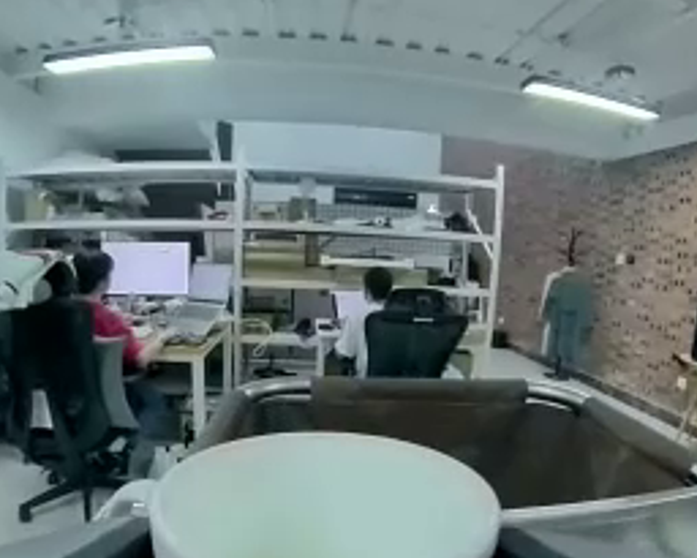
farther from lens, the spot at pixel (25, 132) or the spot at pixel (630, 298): spot at pixel (630, 298)
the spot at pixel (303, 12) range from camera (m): 2.60
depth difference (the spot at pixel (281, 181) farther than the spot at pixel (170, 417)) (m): 1.05
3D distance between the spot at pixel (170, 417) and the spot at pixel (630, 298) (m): 4.10
